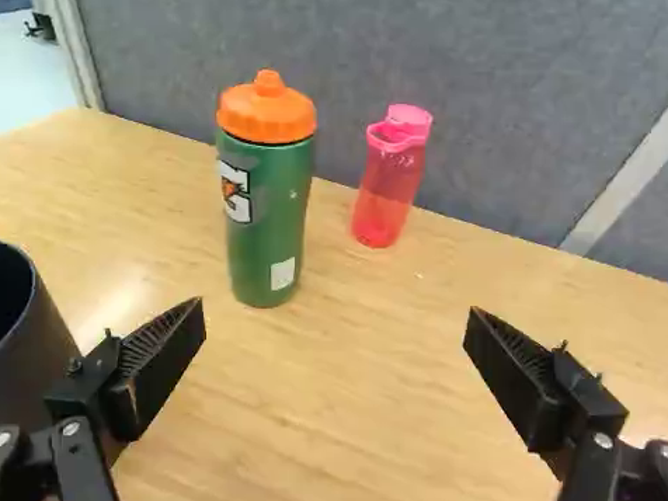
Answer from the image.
What would you say the width of the pink bottle at pixel (390, 178) is (cm)? Digits only.
6.4

What would you say the width of the green bottle at pixel (268, 201) is (cm)? Digits only.
7.0

How big is the pink bottle at pixel (390, 178) along its longest side (cm)? Digits only.
17.6

Of the two, the pink bottle at pixel (390, 178) and the green bottle at pixel (268, 201), which one is farther back?
pink bottle

From where this photo was taken, how far away is the grey partition at pixel (350, 11) (cm)? Digits only.
42.0

